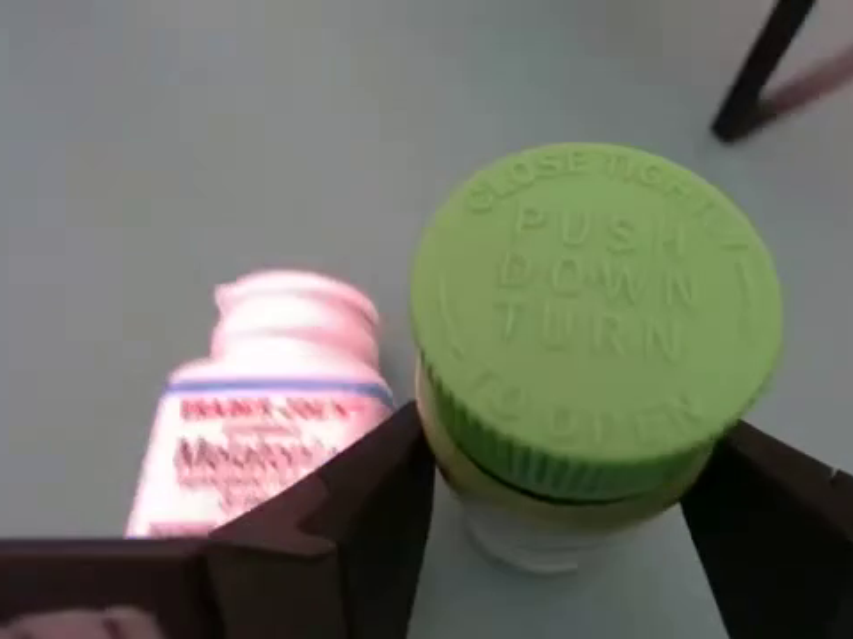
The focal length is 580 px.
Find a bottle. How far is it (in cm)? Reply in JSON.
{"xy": [272, 405], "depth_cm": 11.3}
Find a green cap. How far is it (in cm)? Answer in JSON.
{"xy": [596, 286], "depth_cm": 6.9}
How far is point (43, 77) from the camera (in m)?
0.20
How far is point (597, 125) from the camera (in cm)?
20.3
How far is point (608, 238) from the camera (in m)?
0.07
